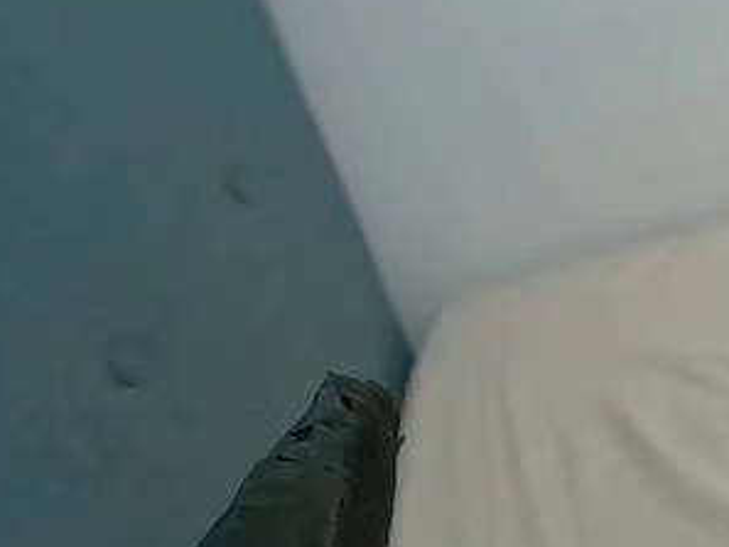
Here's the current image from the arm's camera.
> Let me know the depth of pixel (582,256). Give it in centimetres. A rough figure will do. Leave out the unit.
91
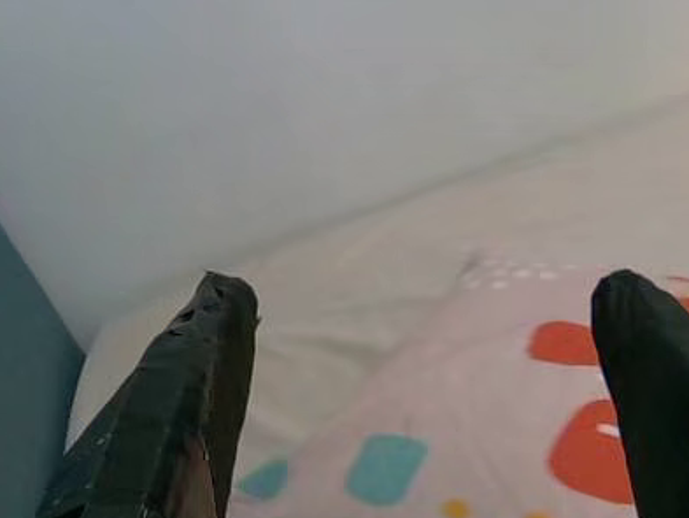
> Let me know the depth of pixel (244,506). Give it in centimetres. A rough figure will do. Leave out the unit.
48
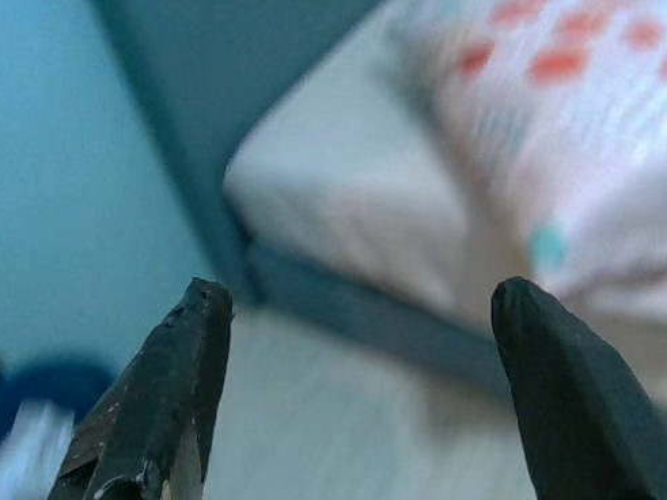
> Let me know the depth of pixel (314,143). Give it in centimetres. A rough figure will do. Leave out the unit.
89
